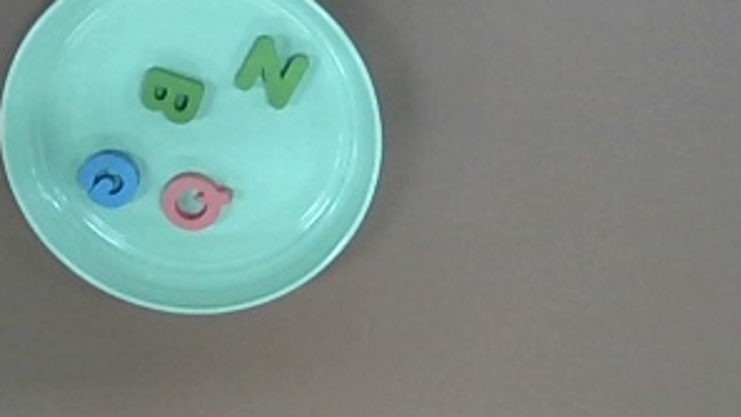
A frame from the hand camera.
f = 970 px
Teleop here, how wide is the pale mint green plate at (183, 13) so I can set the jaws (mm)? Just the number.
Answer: 197
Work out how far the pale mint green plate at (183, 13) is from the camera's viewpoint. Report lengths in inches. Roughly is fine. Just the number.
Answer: 20
